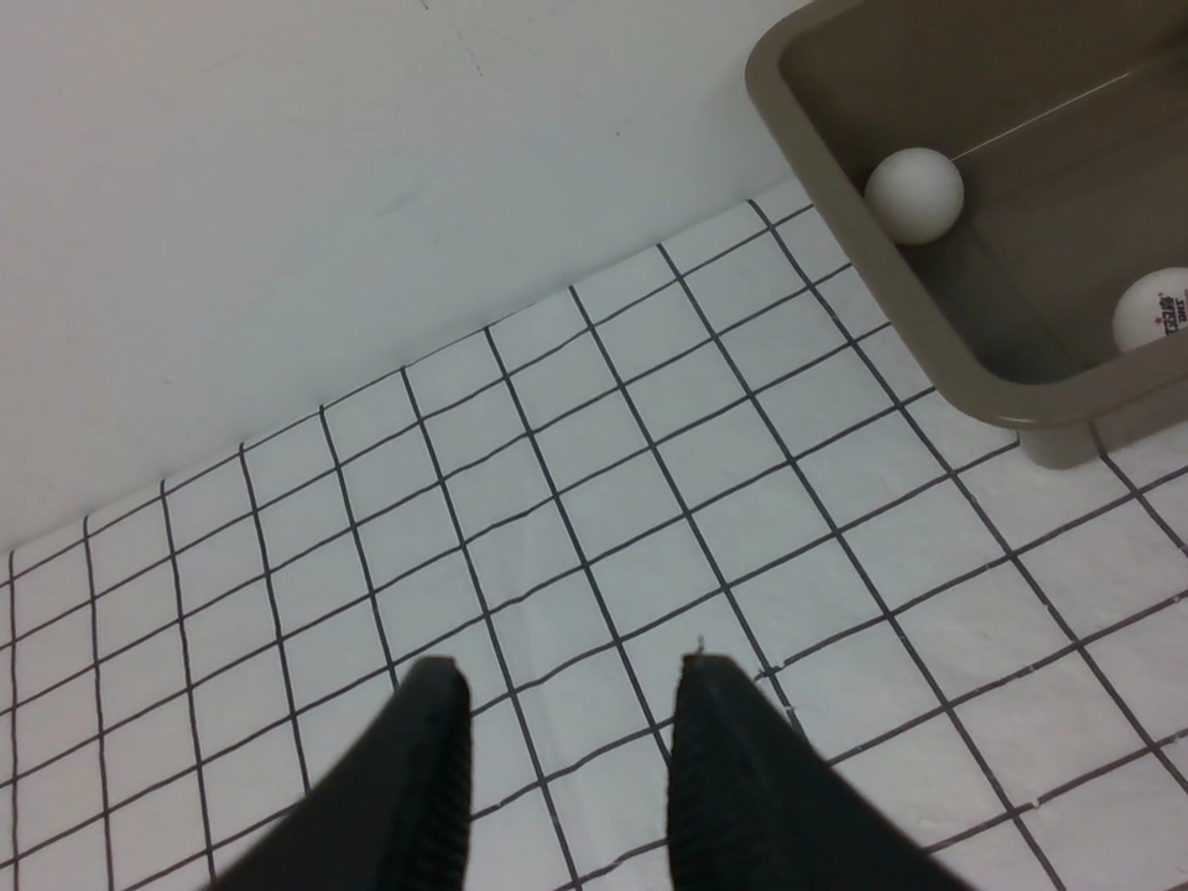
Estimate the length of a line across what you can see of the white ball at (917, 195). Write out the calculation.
True size ≈ 4.0 cm
Endpoints: (888, 156), (945, 231)
Size in the image = √((945 - 888)² + (231 - 156)²) = 94 px
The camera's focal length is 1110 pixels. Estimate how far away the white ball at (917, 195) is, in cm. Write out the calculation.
Distance = focal length × true size / size in the image = 1110 × 4.0 / 94 = 47.2 cm
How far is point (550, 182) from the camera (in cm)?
51.6
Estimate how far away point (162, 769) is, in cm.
49.3
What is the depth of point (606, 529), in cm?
47.5
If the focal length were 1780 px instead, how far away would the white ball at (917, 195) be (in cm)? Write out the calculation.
Distance = focal length × true size / size in the image = 1780 × 4.0 / 94 = 75.7 cm
